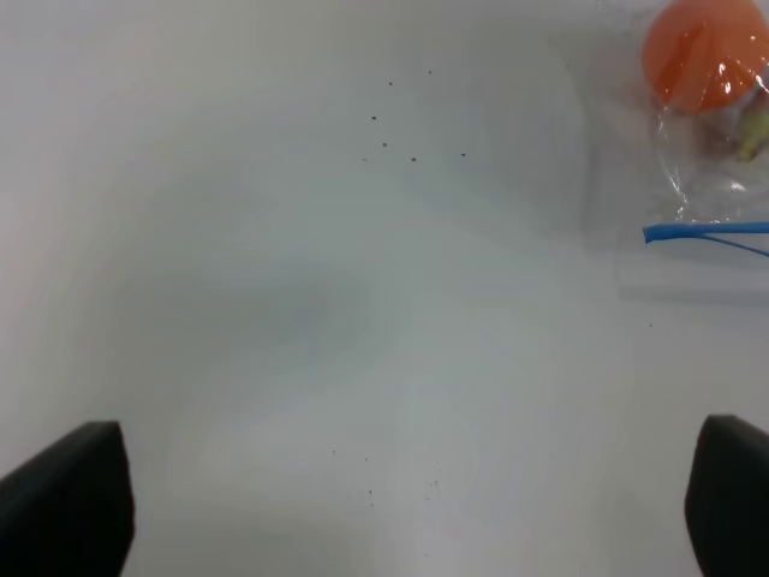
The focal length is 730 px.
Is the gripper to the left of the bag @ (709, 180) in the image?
Yes
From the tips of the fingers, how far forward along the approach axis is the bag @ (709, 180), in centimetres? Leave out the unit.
36.2
